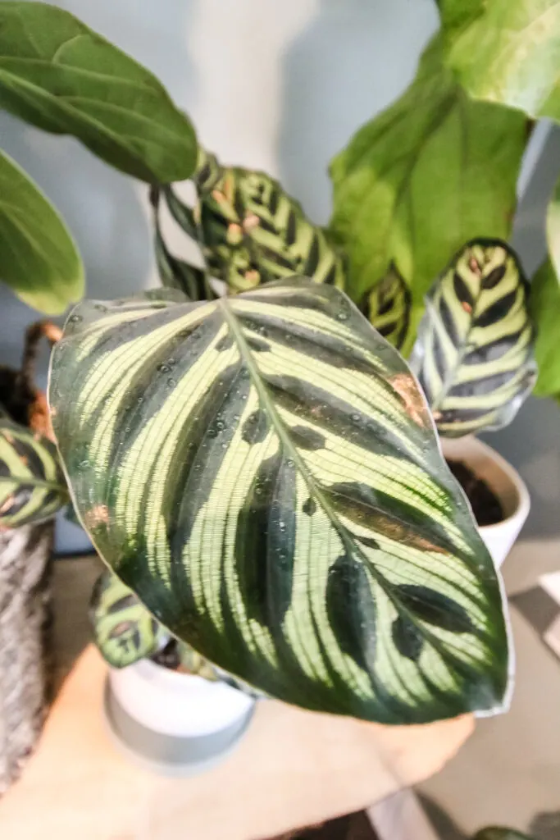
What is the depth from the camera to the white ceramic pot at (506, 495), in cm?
58.4
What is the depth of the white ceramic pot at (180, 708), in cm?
54.7
